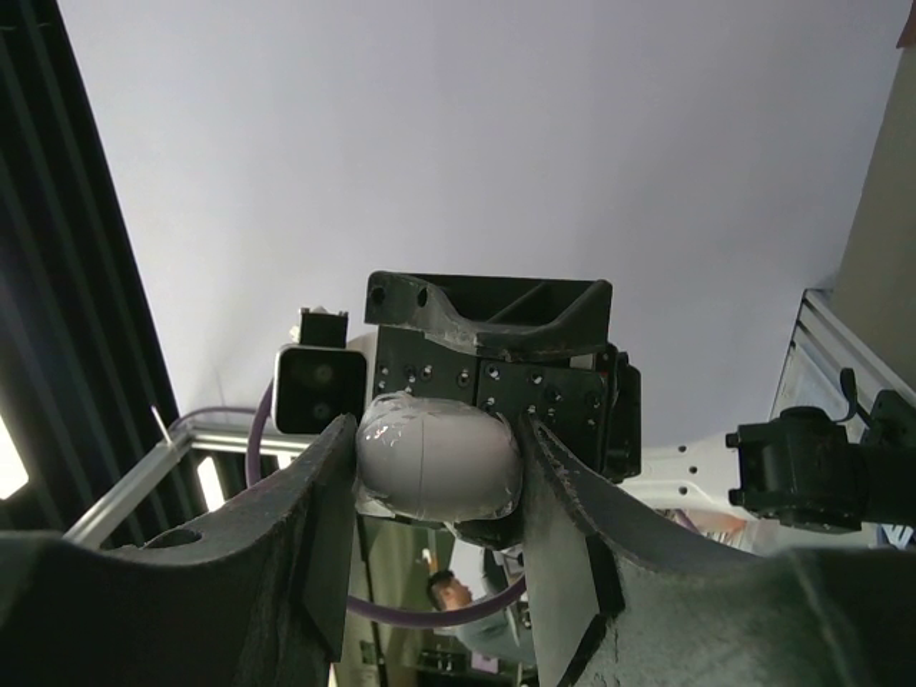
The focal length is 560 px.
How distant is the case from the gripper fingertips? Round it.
2 cm
